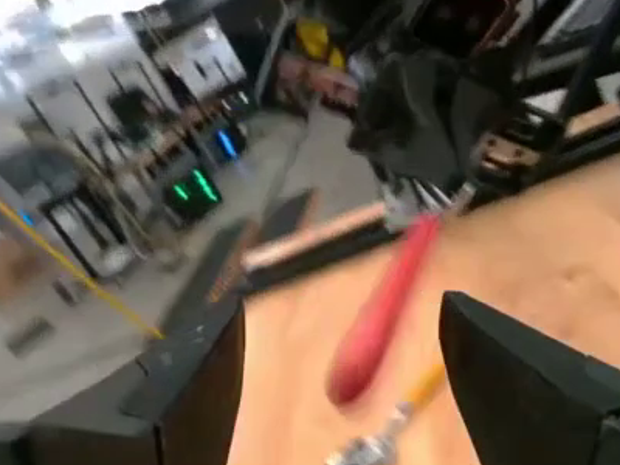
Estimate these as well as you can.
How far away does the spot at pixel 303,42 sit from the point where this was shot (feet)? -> approx. 0.9 feet
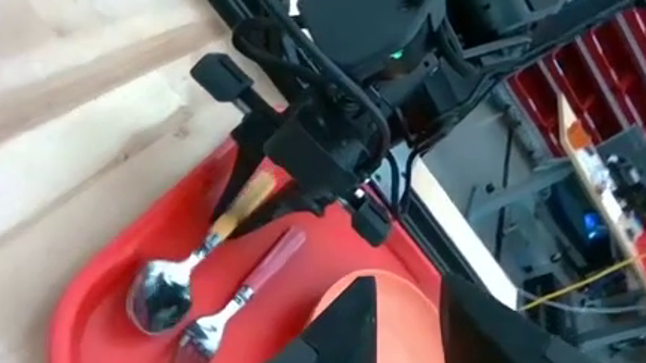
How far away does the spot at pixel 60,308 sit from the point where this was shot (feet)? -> approx. 0.8 feet
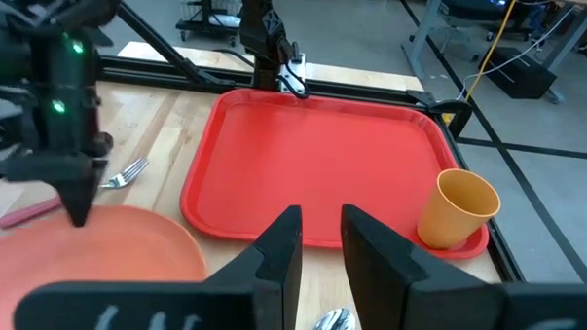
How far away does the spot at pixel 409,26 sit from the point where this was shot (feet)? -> approx. 11.3 feet
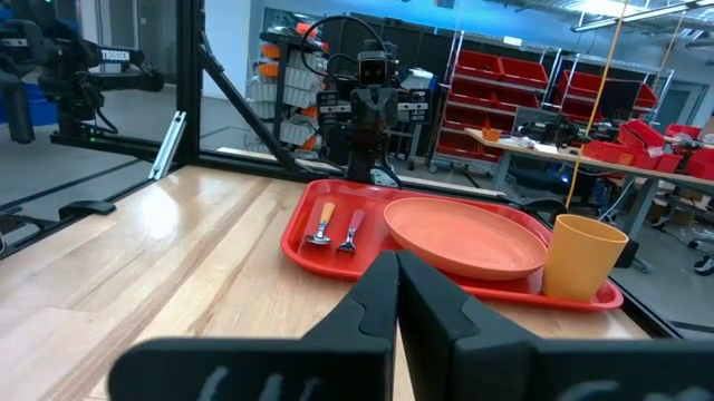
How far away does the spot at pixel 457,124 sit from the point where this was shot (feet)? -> approx. 13.9 feet
